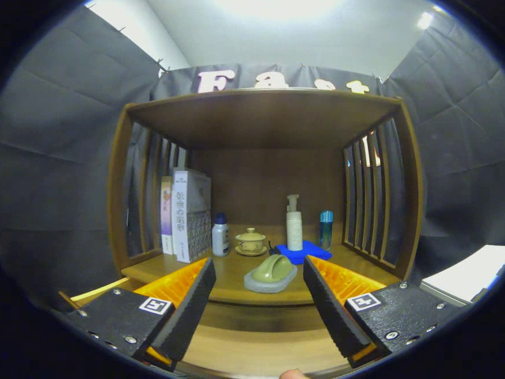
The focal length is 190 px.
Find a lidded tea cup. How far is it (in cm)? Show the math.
Pixel: (250, 242)
Edges: (235, 241), (266, 241)
Size in the image = 266 - 235 = 31 px
Actual size: about 8.3 cm
Depth = focal length * actual size / size in the image = 190 * 8.3 / 31 = 50.9 cm
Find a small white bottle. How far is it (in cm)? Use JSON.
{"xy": [220, 235], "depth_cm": 45.7}
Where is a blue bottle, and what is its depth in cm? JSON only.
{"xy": [325, 230], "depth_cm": 47.8}
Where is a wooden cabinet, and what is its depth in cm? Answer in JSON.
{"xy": [265, 120], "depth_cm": 39.2}
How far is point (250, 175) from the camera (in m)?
0.610
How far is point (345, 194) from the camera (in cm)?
55.7
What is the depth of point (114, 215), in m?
0.270
